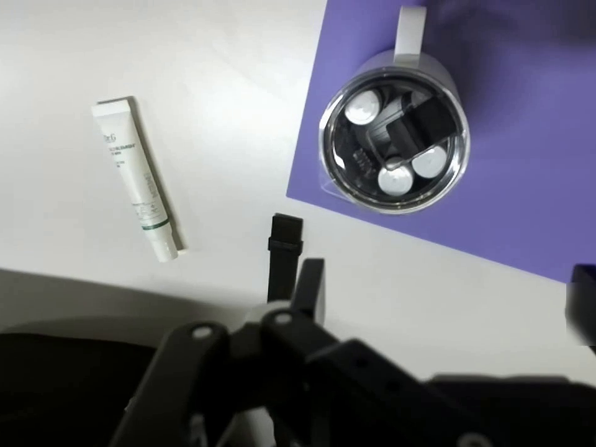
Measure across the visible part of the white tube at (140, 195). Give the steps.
True size ≈ 14.3 cm
Endpoints: (108, 102), (163, 261)
Apparent size = sqrt((163 - 108)^2 + (261 - 102)^2) = 168 px
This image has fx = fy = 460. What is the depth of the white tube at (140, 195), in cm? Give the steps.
Depth = focal length * true size / apparent size = 460 * 14.3 / 168 = 39.2 cm
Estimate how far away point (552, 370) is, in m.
0.444
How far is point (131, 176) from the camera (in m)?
0.383
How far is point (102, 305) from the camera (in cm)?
48.0
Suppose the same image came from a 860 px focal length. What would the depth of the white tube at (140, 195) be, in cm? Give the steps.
Depth = focal length * true size / apparent size = 860 * 14.3 / 168 = 73.2 cm
